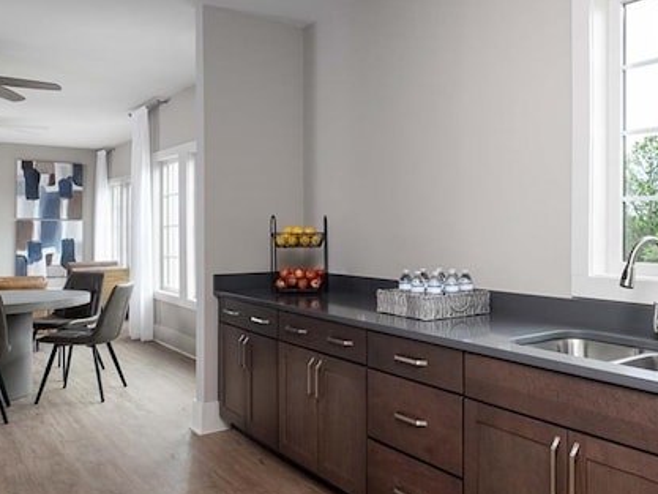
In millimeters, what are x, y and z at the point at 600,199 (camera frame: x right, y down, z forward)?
(1049, -182, 2449)

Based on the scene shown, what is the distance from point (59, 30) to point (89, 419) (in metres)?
2.64

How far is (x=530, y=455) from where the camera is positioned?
1.89 metres

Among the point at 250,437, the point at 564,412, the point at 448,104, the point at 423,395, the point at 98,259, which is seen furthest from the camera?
the point at 98,259

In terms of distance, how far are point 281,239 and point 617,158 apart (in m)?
2.01

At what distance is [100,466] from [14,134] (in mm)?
6837

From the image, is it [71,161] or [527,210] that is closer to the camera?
[527,210]

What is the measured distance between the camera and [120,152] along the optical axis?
9486 millimetres

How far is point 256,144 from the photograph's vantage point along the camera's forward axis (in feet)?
13.3

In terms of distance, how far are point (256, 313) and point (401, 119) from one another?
130 cm

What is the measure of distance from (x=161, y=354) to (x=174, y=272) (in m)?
0.96

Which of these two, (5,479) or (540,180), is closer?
(540,180)

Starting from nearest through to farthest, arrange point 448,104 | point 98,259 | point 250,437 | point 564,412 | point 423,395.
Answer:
point 564,412, point 423,395, point 448,104, point 250,437, point 98,259

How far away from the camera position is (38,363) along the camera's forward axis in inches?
237

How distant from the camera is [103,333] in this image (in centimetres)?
465

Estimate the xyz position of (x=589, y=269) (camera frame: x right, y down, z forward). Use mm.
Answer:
(995, 85, 2418)

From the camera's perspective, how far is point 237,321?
12.0 feet

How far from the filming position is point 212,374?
393 cm

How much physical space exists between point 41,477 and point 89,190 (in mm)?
7763

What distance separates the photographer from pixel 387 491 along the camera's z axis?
98.2 inches

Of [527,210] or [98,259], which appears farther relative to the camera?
[98,259]

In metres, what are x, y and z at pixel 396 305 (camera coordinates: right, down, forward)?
(0.29, 0.25, 2.71)

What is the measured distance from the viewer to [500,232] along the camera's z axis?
111 inches
